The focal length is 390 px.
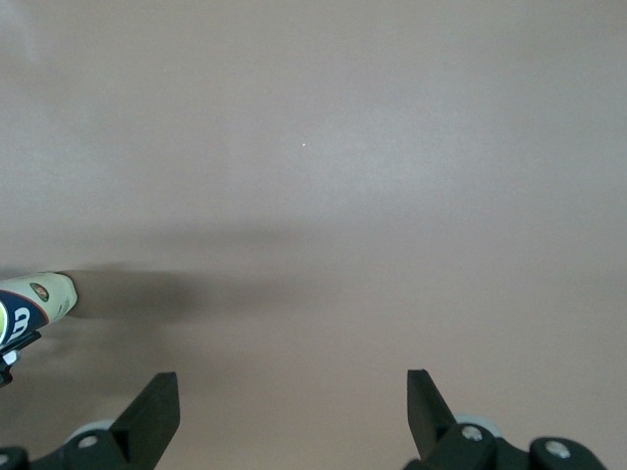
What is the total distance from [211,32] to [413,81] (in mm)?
300

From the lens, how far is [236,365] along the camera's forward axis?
610mm

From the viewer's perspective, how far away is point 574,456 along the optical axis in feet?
0.298

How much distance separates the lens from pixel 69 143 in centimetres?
57.1

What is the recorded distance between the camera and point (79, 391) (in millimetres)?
614

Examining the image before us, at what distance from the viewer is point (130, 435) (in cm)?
11.4

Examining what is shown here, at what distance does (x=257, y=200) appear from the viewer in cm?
58.2

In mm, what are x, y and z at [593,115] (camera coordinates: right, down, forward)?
(418, -178, 569)

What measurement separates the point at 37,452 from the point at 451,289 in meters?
0.708

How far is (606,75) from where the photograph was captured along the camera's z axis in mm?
563

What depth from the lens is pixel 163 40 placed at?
556 millimetres

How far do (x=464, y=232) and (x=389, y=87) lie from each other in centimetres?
24.4

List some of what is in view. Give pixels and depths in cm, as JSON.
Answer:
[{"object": "can", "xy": [25, 312], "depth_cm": 45.0}]

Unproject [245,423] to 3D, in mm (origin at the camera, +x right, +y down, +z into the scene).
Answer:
(-109, 303, 622)

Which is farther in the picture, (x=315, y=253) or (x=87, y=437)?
(x=315, y=253)

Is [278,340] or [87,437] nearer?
[87,437]

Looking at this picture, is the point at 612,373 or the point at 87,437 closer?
the point at 87,437

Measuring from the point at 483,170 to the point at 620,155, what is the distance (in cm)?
20.9
